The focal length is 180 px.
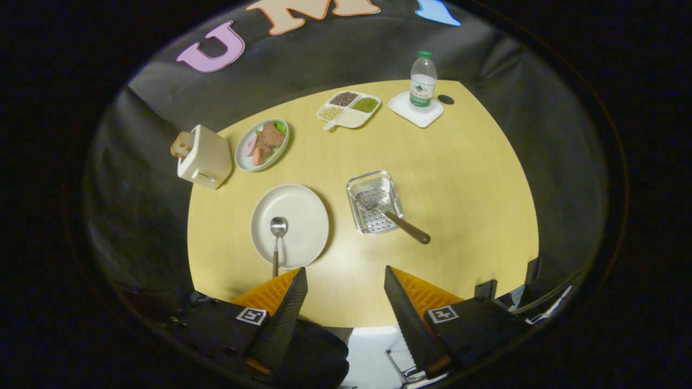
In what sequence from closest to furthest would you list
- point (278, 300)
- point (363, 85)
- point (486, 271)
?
1. point (278, 300)
2. point (486, 271)
3. point (363, 85)

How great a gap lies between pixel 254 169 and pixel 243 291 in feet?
1.304

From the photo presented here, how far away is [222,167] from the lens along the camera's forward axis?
1.486 ft

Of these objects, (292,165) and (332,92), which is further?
(332,92)

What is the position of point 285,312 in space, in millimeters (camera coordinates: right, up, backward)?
(-37, -74, -78)

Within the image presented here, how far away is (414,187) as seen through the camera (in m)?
0.365

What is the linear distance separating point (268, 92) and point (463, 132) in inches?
28.42

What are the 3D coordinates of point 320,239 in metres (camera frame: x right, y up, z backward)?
(-0.062, -0.092, -0.362)

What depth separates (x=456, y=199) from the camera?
33.6 cm

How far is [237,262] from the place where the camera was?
0.395 m

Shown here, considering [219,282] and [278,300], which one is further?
[219,282]

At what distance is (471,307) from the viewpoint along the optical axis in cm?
6.0

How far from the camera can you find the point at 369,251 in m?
0.344

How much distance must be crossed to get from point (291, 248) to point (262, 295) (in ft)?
0.975

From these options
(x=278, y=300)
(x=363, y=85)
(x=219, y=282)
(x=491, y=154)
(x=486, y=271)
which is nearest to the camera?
(x=278, y=300)

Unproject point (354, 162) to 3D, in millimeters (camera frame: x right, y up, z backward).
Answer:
(11, 108, -414)

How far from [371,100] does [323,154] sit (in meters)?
0.257

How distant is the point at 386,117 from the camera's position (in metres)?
0.442

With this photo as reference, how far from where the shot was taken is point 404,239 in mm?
337

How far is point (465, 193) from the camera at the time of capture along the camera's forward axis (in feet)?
1.101

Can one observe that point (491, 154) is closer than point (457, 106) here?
Yes

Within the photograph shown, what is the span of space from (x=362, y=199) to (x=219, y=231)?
0.455 meters

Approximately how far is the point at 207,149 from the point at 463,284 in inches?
31.15
